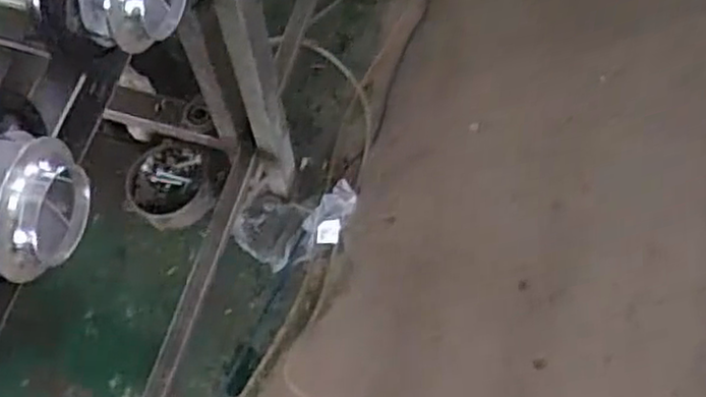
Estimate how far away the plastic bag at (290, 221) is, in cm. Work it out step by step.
Edge pixels: (258, 261), (344, 179)
Actual size ≈ 22.2 cm
Apparent size = √((344 - 258)² + (261 - 179)²) = 119 px
Focal length ≈ 740 px
Depth = focal length · actual size / apparent size = 740 · 22.2 / 119 = 138.1 cm
